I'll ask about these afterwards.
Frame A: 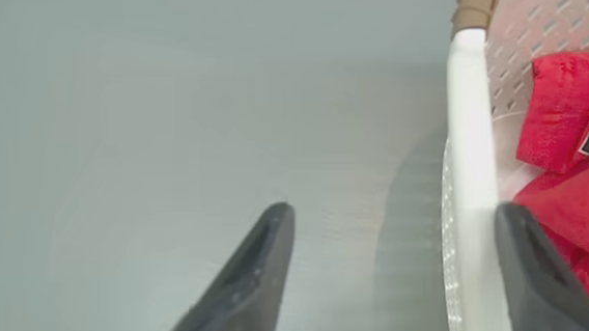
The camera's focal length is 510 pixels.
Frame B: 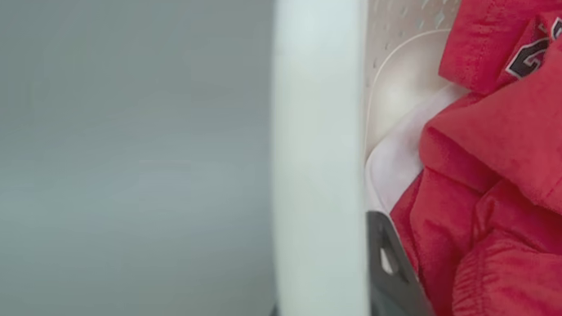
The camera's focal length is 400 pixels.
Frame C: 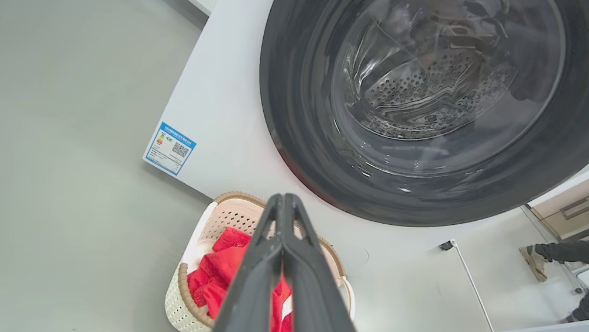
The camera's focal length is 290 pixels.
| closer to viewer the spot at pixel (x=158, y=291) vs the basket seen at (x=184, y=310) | the basket seen at (x=184, y=310) |
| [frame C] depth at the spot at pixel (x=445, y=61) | 41.6 centimeters |
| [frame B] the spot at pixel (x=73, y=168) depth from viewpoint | 32.5 centimeters |
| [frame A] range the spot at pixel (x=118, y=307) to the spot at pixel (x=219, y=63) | 14.6 centimeters |
